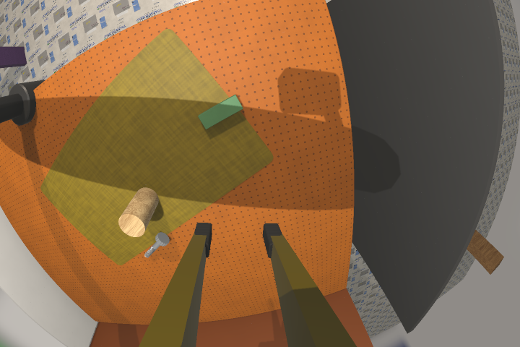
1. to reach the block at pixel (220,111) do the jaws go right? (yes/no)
no
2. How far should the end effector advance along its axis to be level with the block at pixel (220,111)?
about 22.0 cm
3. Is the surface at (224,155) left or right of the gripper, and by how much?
left 1.4 cm
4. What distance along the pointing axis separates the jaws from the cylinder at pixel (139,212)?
about 17.8 cm
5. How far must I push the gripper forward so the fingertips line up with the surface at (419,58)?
about 14.1 cm
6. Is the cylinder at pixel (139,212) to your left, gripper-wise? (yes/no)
yes
